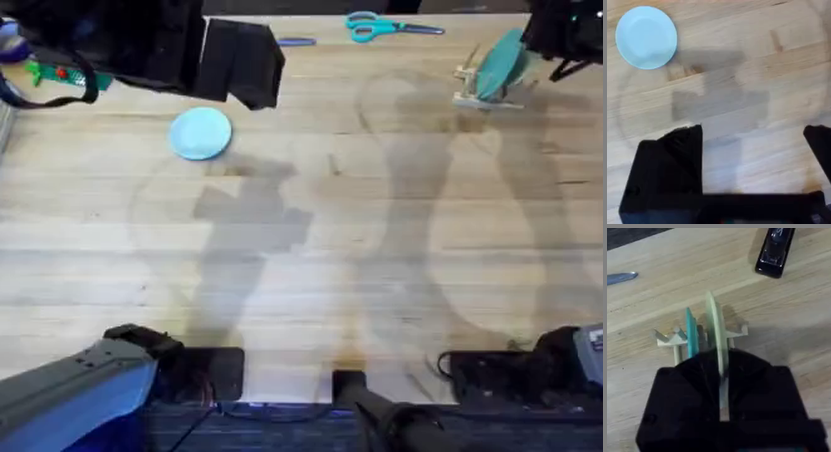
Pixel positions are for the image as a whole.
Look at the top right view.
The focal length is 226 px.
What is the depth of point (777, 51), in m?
0.455
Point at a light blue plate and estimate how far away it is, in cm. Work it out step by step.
Position in the image: (646, 36)
Edges: (615, 37), (677, 37)
Size in the image = 677 - 615 = 62 px
Real size ~ 11.5 cm
Distance = focal length * real size / size in the image = 226 * 11.5 / 62 = 41.9 cm
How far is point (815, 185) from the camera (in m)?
0.506
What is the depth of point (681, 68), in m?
0.449
